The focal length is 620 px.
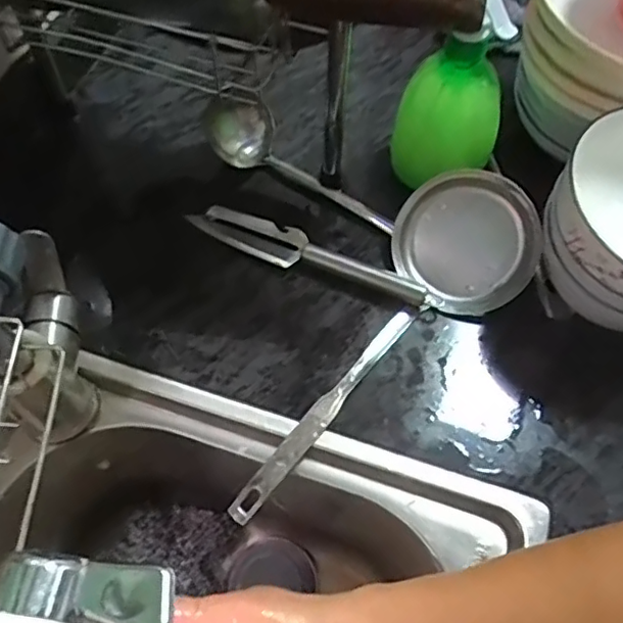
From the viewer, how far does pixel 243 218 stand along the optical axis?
54.3 centimetres

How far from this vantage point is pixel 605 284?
0.416m

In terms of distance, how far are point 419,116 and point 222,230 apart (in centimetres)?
18.8

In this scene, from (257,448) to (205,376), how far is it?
6.6cm

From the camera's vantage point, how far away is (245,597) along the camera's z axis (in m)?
0.343

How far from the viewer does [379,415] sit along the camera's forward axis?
0.458 m

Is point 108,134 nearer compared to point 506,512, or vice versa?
point 506,512

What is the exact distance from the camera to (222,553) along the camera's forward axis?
1.868 feet

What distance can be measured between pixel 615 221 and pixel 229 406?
1.103 feet

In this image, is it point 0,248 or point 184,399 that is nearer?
point 0,248

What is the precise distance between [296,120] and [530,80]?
0.217 meters

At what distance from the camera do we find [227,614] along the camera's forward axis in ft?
1.099

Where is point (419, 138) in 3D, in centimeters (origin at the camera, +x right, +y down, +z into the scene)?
(9.0, -14.5, 51.9)

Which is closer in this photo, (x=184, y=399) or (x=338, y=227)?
(x=184, y=399)

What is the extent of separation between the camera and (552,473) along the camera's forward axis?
1.421ft

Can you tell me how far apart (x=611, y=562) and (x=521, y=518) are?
114mm

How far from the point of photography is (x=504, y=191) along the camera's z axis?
480 millimetres

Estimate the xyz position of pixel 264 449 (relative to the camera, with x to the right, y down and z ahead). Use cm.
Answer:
(-3.5, 10.1, 45.5)

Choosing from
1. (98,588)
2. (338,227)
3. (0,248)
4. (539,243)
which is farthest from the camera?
(338,227)

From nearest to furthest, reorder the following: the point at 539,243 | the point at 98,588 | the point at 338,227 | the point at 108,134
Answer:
the point at 98,588
the point at 539,243
the point at 338,227
the point at 108,134

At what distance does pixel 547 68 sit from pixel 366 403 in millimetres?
313

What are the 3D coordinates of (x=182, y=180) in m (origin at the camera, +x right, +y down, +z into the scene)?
(-0.121, -0.123, 0.580)

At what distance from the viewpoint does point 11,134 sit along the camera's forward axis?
1.839ft
